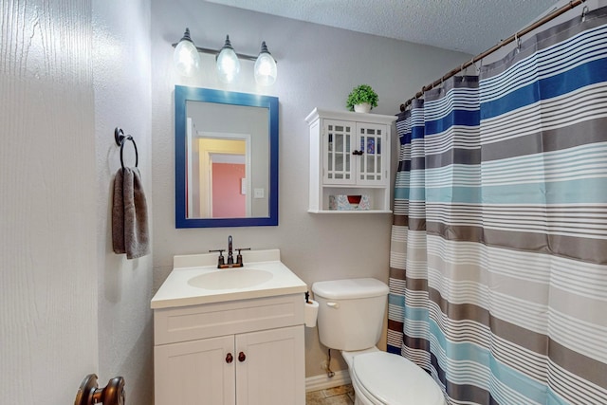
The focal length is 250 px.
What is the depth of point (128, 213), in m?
0.905
